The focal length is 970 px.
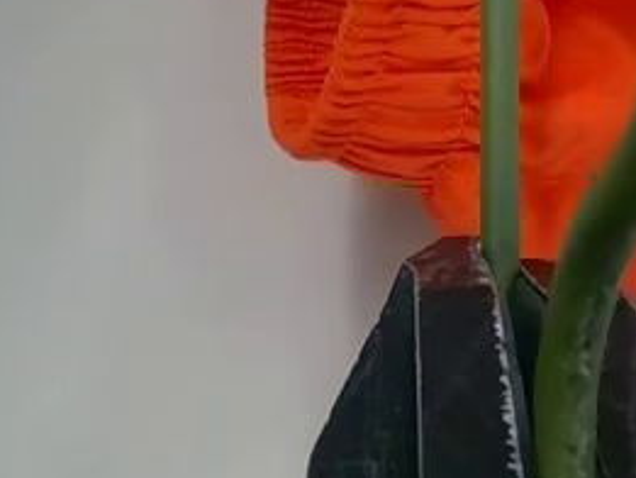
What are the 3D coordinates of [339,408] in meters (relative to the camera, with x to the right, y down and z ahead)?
(0.002, 0.012, 0.069)

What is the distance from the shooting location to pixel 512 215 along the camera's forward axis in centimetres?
9.0

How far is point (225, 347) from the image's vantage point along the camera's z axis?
22.9cm

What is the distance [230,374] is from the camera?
22.7 cm

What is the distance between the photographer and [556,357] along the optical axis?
65 mm

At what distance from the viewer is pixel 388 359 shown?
0.07 meters

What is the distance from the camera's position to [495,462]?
0.06 metres

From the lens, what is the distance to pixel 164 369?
22.9 cm

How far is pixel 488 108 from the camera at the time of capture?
0.09 m

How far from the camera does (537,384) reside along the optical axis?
65 mm
